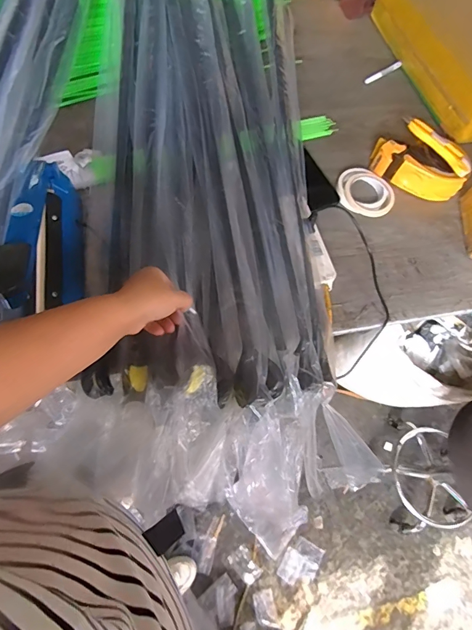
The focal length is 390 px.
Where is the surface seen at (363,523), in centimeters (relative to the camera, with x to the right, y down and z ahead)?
(40.3, 66.0, 124.1)

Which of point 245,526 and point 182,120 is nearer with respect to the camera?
point 182,120

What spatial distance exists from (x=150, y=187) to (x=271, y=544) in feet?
3.432

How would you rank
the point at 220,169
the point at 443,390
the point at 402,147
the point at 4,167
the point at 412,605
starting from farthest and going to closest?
the point at 412,605, the point at 443,390, the point at 402,147, the point at 220,169, the point at 4,167

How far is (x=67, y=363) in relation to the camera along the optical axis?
357 mm

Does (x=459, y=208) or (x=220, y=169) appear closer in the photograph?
(x=220, y=169)

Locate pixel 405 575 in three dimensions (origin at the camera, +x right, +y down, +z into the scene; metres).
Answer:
(0.496, 0.763, 1.150)

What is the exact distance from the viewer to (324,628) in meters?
1.078

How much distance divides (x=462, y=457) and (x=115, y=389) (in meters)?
0.783

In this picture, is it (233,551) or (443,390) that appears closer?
(443,390)

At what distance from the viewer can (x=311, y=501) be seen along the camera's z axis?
4.056 ft

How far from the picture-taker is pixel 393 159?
0.708 metres

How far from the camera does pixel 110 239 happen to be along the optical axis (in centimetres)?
59.4

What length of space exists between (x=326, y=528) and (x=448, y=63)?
48.62 inches

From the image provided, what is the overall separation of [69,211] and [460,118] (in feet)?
2.478

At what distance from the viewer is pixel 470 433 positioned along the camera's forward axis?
2.846ft

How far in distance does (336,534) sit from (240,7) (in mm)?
1405

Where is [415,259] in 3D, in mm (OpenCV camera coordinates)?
(312, -96, 685)

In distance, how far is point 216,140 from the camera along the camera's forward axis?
0.667 metres

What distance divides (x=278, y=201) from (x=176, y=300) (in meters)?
0.286

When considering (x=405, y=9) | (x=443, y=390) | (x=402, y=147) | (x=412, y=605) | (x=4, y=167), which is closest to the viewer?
(x=4, y=167)

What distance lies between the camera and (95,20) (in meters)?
0.807

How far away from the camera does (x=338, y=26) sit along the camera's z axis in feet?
3.089
